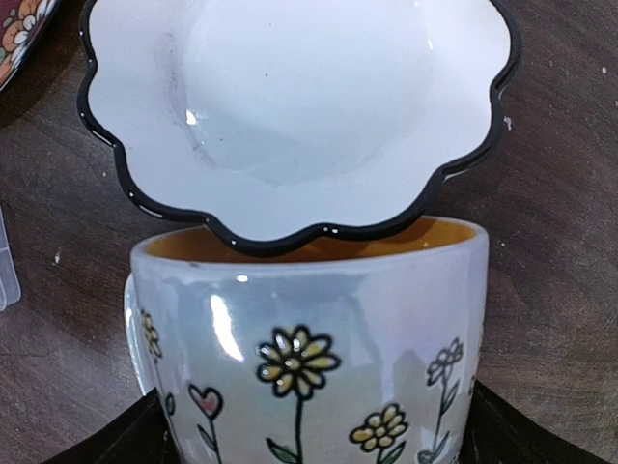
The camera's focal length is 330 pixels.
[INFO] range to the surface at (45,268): 0.131 m.
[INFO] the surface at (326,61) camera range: 0.113 m.
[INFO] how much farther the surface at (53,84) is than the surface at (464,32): 0.032 m.
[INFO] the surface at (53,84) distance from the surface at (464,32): 0.187 m.
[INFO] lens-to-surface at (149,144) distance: 0.094 m.
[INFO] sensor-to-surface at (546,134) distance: 0.124 m.
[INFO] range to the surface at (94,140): 0.124 m.
